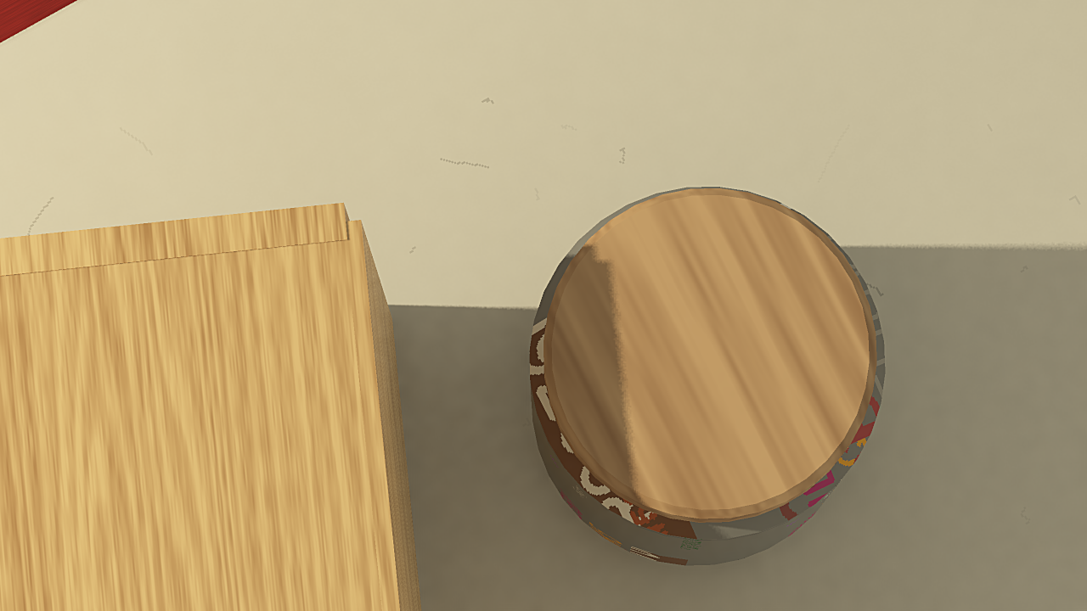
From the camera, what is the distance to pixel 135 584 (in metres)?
0.88

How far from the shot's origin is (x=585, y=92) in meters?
1.06

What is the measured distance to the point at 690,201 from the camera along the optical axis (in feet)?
3.08

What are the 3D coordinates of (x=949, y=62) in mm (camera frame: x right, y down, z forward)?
(110, -66, 1061)

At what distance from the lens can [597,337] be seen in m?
0.93

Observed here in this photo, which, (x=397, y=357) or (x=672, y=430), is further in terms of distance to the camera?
(x=397, y=357)

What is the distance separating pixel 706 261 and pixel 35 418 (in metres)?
0.17

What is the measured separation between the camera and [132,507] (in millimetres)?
877

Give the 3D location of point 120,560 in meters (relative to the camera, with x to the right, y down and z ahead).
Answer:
(-0.095, 0.057, 0.875)

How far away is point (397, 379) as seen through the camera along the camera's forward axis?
3.401 ft

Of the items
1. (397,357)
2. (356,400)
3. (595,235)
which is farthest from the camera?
(397,357)

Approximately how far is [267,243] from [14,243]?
5.8 centimetres

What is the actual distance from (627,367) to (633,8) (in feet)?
0.53

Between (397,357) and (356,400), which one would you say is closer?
(356,400)

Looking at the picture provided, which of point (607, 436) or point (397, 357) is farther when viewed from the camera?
point (397, 357)

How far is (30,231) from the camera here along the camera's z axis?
105.5cm

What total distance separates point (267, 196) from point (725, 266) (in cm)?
17.0

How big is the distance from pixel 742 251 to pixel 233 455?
0.14 metres

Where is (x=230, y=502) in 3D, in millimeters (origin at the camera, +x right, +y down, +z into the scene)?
(-70, 44, 877)

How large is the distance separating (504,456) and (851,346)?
144 mm

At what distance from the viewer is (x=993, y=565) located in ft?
3.42

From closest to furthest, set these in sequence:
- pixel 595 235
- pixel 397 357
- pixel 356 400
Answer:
pixel 356 400 → pixel 595 235 → pixel 397 357

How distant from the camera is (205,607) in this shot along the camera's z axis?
2.867 ft
